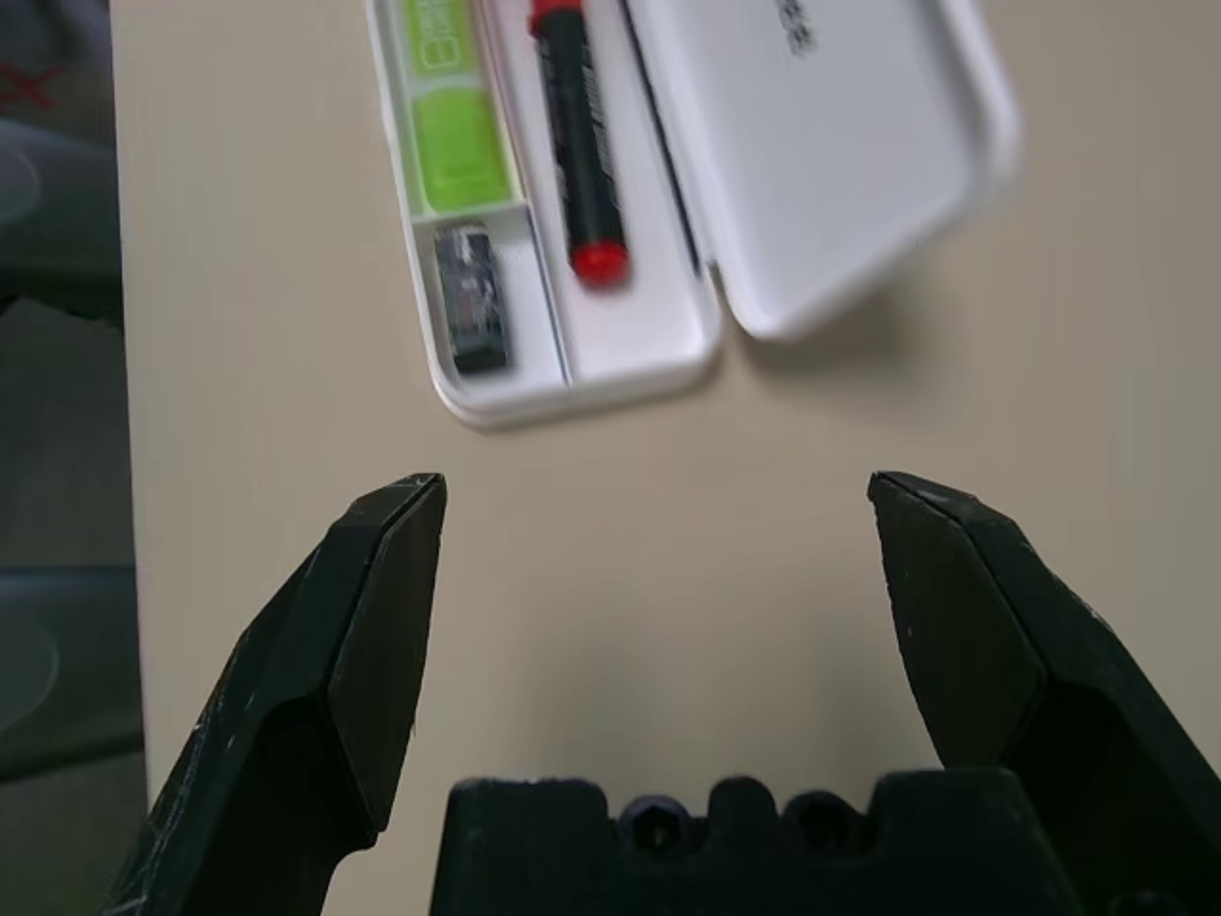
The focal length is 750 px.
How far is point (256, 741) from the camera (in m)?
0.072
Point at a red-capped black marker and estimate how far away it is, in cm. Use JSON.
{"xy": [600, 258], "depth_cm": 21.8}
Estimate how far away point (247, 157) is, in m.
0.231
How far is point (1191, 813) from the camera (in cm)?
6.4
